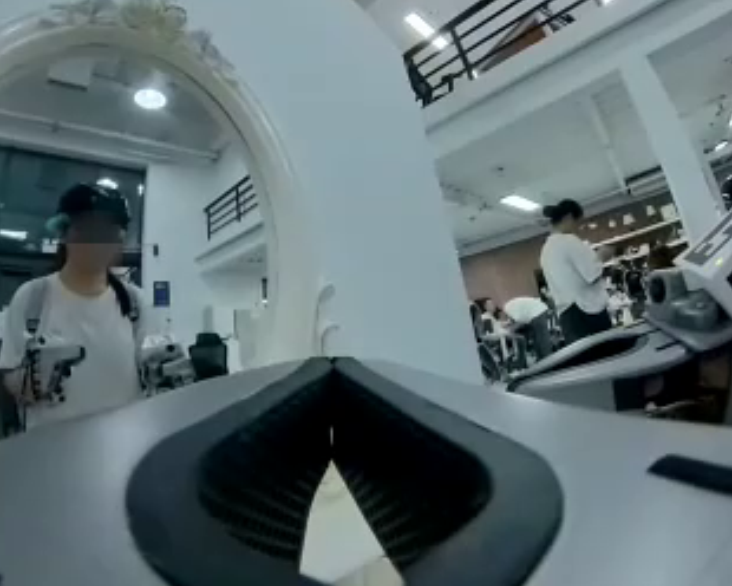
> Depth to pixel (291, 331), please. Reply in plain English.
Maybe 49.4 centimetres.
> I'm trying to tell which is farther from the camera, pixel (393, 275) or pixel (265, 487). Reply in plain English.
Pixel (393, 275) is further away.
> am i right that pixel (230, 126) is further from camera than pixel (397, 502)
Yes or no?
yes
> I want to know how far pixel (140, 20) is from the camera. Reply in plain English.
About 33.8 centimetres from the camera.
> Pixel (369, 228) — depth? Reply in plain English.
Approximately 70.0 centimetres.
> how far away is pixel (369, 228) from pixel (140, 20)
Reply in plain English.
Looks like 54.4 centimetres.
